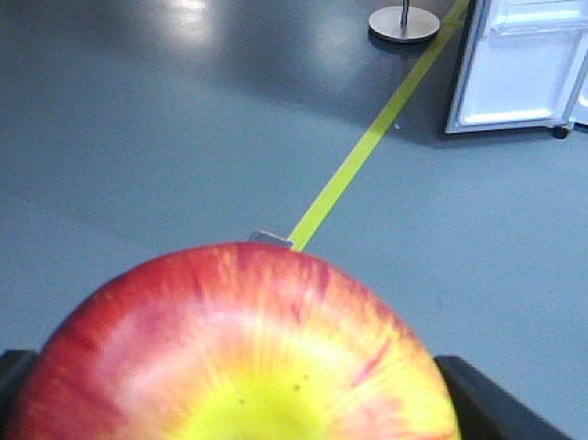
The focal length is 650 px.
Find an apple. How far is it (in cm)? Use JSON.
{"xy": [230, 416], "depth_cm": 9.5}
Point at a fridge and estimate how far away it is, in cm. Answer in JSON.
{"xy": [562, 51], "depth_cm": 183.4}
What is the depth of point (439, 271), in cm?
166.4
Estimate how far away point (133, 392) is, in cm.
9.5
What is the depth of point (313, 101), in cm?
225.0
